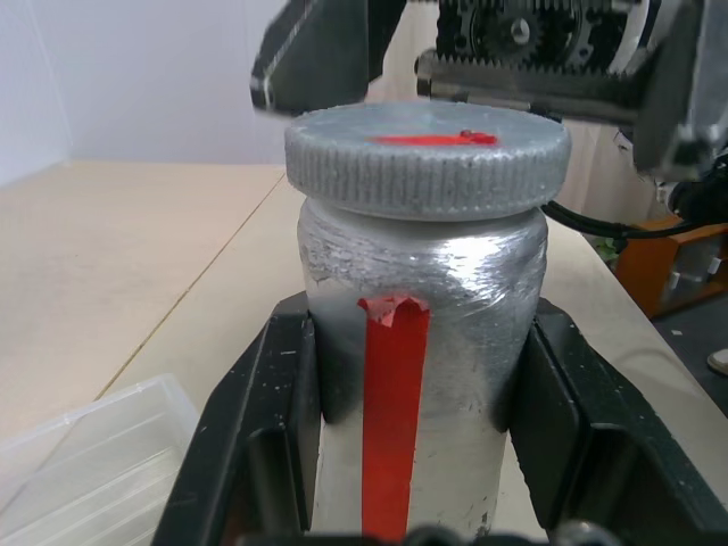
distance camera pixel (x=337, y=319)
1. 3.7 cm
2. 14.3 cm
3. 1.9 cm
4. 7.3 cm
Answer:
4
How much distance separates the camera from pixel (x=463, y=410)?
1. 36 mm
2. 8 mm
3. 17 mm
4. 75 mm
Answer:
4
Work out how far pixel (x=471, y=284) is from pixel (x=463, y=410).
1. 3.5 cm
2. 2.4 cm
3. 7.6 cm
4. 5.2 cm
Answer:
2
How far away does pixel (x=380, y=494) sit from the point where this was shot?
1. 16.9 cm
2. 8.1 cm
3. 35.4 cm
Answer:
2
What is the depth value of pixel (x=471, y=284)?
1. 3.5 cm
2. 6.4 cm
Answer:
2
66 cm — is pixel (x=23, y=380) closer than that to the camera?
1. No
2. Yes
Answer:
2
